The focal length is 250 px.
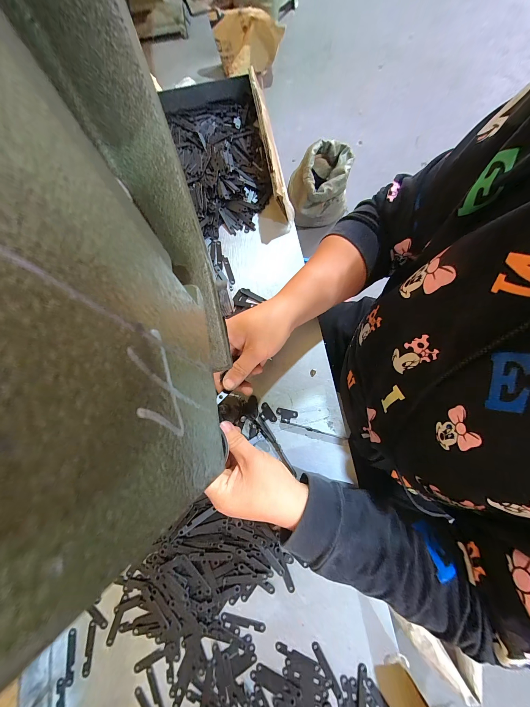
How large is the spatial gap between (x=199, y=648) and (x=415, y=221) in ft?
1.788

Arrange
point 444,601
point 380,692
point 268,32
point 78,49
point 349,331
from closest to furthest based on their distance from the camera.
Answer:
point 78,49, point 444,601, point 380,692, point 349,331, point 268,32

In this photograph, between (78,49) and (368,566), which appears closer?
(78,49)

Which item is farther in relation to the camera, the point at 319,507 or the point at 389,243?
the point at 389,243

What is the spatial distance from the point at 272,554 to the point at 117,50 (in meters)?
0.411

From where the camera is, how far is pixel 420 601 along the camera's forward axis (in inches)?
8.79

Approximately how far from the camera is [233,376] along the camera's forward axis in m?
0.280

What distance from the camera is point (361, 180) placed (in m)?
1.344

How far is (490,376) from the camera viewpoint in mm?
208

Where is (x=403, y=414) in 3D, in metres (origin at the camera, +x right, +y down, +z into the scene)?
(0.168, 0.074, 0.302)

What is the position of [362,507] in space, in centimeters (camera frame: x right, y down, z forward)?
(10.1, 15.9, 25.7)

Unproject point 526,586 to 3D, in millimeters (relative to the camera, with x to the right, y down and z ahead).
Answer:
(210, 187, 200)

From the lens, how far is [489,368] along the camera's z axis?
209mm

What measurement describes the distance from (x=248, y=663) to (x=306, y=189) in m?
1.359

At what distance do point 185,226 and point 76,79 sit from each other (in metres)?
0.061

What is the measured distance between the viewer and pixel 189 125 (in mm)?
484

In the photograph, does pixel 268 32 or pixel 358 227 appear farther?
pixel 268 32

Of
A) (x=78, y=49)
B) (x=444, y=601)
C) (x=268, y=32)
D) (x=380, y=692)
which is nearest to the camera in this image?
(x=78, y=49)

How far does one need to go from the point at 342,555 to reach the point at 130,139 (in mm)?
336

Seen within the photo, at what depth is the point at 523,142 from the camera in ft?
0.606

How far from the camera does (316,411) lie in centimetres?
34.1

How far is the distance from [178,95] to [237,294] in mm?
420

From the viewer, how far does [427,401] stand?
27.1 centimetres
